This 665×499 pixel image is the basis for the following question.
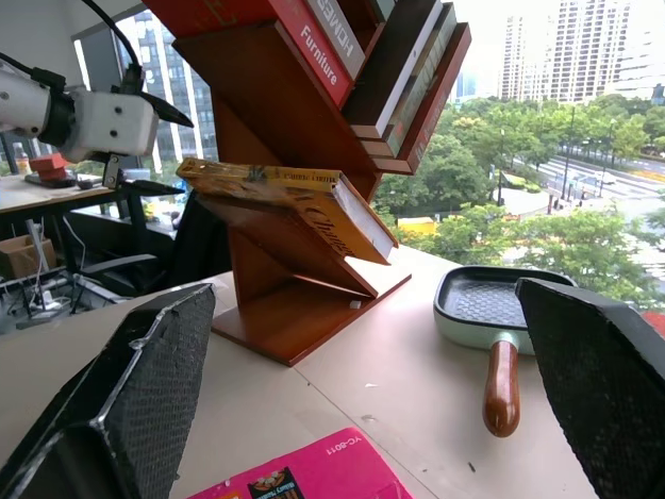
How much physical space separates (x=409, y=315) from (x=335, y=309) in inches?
3.80

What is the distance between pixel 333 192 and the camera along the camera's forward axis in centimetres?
34.5

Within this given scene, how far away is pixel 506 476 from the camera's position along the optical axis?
30.8 centimetres

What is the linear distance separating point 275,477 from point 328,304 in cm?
29.5

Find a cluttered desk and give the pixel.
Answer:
[33,196]

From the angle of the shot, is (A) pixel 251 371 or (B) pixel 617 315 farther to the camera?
(A) pixel 251 371

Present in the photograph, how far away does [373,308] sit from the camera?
0.572 meters

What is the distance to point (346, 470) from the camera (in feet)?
0.972

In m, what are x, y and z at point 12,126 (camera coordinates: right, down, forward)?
(-0.261, -0.100, 0.332)

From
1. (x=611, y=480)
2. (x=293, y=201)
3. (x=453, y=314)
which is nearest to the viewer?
(x=611, y=480)

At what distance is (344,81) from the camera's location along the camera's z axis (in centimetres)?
45.9

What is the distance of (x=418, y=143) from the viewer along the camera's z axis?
51.5cm

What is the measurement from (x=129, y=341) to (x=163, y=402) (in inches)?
0.50

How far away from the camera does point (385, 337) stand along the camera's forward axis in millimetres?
500

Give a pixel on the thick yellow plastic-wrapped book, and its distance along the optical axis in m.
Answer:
[288,201], 0.399 m

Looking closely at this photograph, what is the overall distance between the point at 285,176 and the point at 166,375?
0.303 metres

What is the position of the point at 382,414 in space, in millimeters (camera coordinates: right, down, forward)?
(45, 149, 378)

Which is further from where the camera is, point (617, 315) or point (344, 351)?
point (344, 351)

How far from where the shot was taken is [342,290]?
61.5 centimetres

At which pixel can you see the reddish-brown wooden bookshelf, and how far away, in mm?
[299, 303], 583 mm
